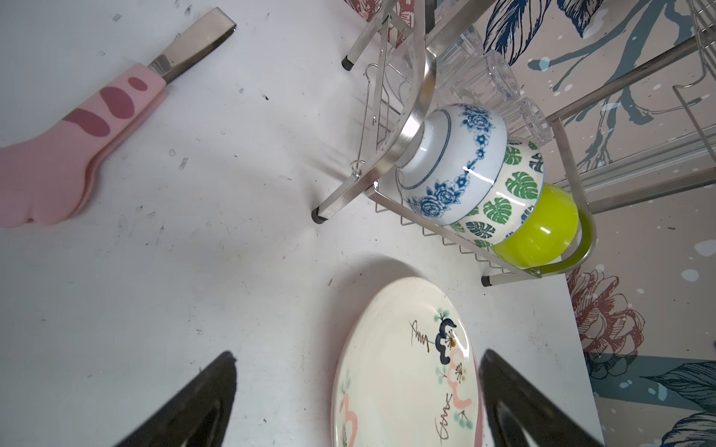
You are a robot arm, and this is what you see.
I want the depth gap: how far behind pixel [490, 199] is pixel [521, 271]?
About 8.5 cm

How far off is pixel [264, 221] from whoever took this picture?
About 22.8 cm

Relative to the camera, is pixel [348, 405] farther off than pixel [76, 392]? Yes or no?
Yes

